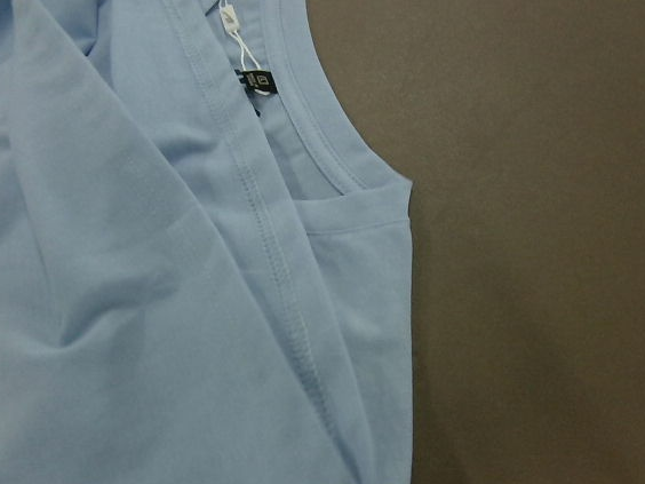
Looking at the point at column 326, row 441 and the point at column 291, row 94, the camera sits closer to the point at column 326, row 441.
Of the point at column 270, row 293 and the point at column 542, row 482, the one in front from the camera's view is the point at column 542, row 482.
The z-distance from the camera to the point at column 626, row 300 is 200 mm.
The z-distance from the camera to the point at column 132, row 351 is 214 mm.
